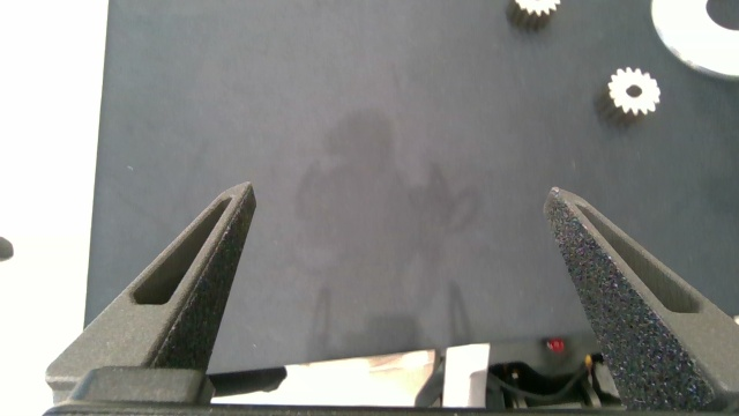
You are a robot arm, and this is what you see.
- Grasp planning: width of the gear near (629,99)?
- Somewhere near 0.04 meters.
